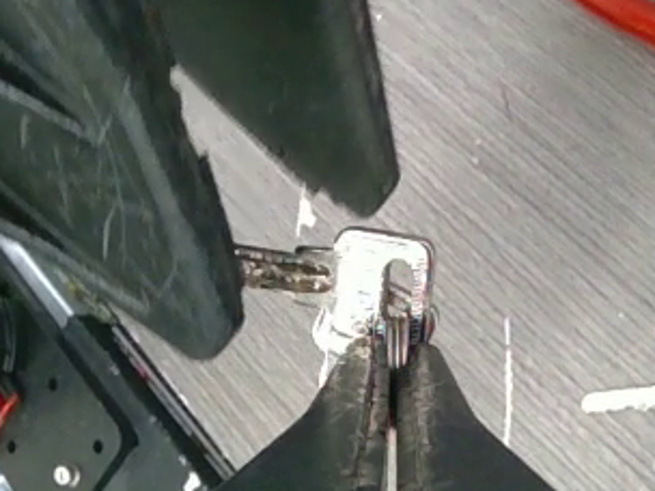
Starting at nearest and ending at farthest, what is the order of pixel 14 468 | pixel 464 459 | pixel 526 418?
1. pixel 464 459
2. pixel 526 418
3. pixel 14 468

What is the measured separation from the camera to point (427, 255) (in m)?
0.14

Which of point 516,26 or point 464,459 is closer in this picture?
point 464,459

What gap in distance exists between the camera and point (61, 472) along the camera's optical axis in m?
0.42

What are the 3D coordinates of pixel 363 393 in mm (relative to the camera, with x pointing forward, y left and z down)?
(116, -5, 18)

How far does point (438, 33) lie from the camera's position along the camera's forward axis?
349 mm

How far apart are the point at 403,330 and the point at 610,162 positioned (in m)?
0.19

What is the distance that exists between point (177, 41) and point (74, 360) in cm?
28.8

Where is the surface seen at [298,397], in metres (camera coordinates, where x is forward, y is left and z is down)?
(0.374, 0.010, 0.060)

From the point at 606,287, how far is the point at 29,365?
0.27 meters

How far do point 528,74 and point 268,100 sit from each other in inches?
7.18

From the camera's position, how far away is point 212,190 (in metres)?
0.13

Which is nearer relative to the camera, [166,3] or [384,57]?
[166,3]

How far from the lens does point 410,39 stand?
0.36m

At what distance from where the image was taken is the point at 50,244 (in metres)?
0.14

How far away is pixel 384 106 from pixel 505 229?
0.579 feet

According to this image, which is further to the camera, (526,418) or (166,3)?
(526,418)

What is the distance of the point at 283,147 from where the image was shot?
171 millimetres

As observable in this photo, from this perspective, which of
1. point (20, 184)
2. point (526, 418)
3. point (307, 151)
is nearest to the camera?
point (20, 184)

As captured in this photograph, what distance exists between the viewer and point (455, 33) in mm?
345

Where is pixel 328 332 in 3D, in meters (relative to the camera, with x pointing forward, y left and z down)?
(0.147, -0.001, 0.014)

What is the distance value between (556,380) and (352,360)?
0.653 feet

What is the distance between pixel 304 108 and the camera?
0.17m
